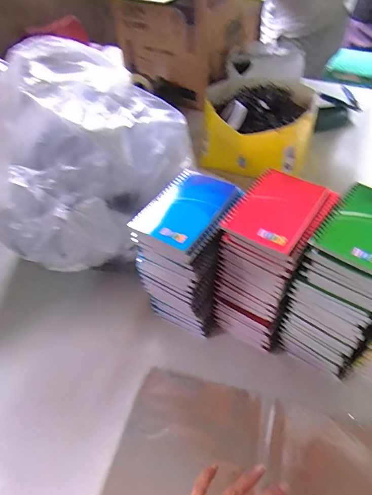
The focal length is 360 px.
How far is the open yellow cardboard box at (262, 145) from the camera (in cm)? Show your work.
Endpoints: (203, 121), (315, 121)
Physical span ≈ 24.9 cm
Span in pixels = 315 − 203 = 112 px
Depth = focal length × physical span ÷ span in pixels = 360 × 24.9 ÷ 112 = 80.0 cm
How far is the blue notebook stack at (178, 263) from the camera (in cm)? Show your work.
Endpoints: (195, 170), (163, 317)
Physical span ≈ 21.5 cm
Span in pixels = √((195 − 163)² + (317 − 170)²) = 150 px
Depth = focal length × physical span ÷ span in pixels = 360 × 21.5 ÷ 150 = 51.6 cm
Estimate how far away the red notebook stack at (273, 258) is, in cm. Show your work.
Endpoints: (295, 177), (227, 332)
Physical span ≈ 23.5 cm
Span in pixels = √((295 − 227)² + (332 − 177)²) = 169 px
Depth = focal length × physical span ÷ span in pixels = 360 × 23.5 ÷ 169 = 50.1 cm
